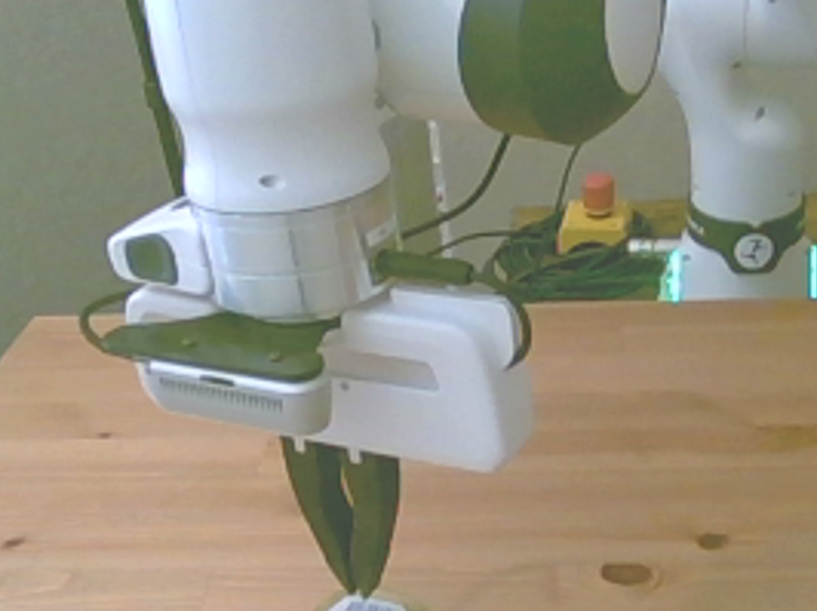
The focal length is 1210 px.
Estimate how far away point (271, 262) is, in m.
0.49
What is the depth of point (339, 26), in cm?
46.4
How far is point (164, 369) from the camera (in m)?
0.58
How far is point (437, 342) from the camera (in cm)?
50.6
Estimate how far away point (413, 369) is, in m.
0.52
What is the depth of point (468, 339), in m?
0.50
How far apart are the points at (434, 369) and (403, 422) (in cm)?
3.5
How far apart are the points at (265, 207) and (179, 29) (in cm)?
7.3
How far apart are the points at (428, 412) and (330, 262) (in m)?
0.08
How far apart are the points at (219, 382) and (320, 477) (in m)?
0.07
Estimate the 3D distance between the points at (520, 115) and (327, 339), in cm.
13.1
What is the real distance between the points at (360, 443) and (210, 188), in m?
0.14
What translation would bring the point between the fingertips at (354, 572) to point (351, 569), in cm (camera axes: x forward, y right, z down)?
-1.7, 0.2, -0.4
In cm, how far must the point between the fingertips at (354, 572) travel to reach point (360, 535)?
3.6
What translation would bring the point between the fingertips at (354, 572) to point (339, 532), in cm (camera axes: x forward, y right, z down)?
-2.7, -0.3, -2.4
